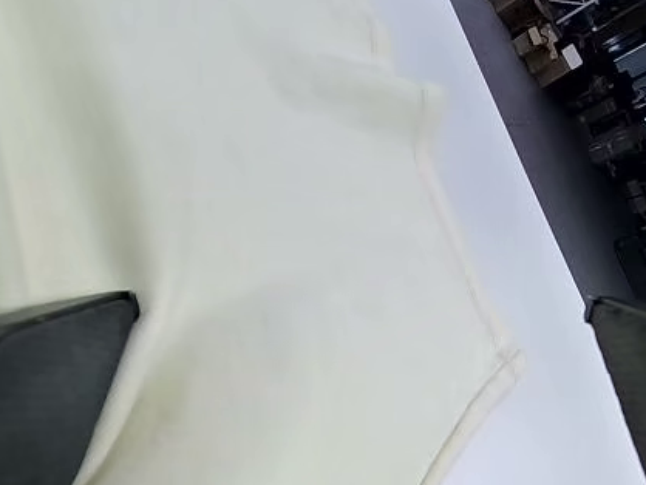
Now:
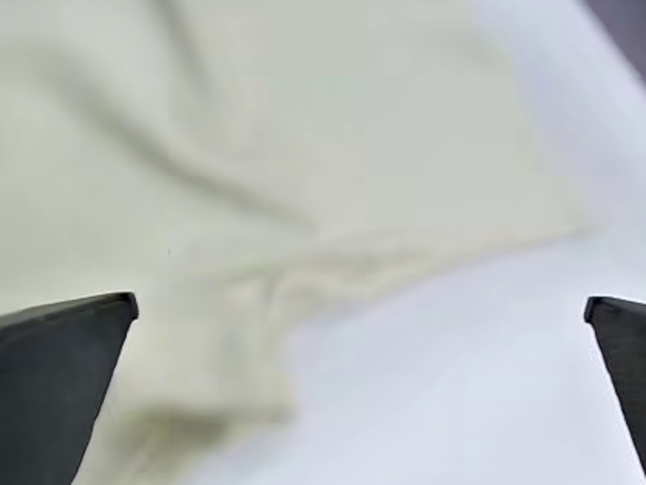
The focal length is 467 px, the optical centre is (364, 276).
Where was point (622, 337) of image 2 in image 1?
on the gripper
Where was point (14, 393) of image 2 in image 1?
on the gripper
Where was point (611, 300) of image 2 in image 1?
on the gripper
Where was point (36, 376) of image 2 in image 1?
on the gripper
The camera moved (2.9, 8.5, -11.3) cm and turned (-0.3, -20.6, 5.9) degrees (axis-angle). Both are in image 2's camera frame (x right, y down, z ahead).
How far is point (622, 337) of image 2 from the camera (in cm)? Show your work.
Same point in image 1: it moves with the camera, so can't triangulate
Depth: about 8.8 cm
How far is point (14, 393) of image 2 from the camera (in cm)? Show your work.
Same point in image 1: it moves with the camera, so can't triangulate
Depth: about 6.4 cm
